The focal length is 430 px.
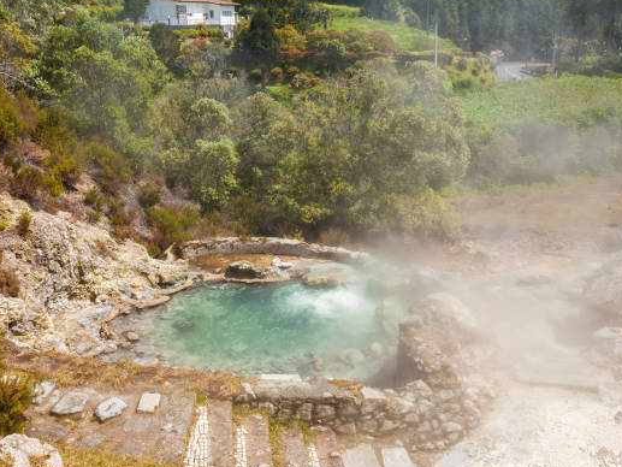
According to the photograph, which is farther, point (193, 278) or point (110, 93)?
point (110, 93)

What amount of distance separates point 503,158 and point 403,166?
1375 centimetres

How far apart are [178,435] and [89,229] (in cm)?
1030

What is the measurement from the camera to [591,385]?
370 inches

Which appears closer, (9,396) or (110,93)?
(9,396)

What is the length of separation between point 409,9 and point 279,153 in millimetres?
48824

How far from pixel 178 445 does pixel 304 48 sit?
4395 cm

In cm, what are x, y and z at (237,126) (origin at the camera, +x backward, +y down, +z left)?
(-2417, -599, 415)

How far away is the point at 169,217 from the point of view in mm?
18488

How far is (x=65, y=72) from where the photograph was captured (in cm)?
1830

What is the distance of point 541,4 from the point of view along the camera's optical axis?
58810 mm

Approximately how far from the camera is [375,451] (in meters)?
7.94

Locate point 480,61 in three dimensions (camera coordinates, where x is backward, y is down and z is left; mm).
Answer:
(-49160, -19079, -18824)

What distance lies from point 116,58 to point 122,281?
1229 cm

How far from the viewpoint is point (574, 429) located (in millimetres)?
8335

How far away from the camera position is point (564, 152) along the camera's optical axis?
1267 inches

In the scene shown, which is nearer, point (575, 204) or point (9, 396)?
point (9, 396)

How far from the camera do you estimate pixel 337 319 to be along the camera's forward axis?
13.7 m

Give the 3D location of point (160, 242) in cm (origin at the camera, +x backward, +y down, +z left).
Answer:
(-1780, 38, 631)

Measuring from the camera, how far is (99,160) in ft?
57.1

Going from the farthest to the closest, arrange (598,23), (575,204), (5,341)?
(598,23)
(575,204)
(5,341)

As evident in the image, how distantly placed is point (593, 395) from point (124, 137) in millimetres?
18705

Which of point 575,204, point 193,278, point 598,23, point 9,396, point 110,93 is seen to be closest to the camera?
point 9,396
